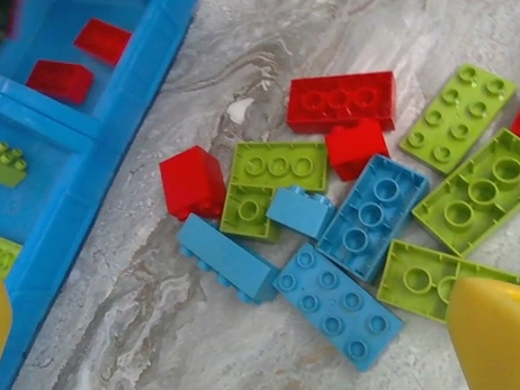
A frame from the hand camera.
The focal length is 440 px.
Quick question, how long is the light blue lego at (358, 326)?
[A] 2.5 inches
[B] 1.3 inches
[A]
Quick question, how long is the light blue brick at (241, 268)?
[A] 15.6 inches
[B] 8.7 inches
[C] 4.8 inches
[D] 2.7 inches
[D]
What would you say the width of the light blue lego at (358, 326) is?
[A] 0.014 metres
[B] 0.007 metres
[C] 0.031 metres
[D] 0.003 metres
[C]
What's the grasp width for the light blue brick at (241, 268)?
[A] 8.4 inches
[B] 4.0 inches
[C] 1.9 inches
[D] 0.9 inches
[D]
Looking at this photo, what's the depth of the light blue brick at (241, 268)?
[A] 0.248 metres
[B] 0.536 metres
[A]
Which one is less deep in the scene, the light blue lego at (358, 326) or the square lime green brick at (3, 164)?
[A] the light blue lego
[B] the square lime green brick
[A]
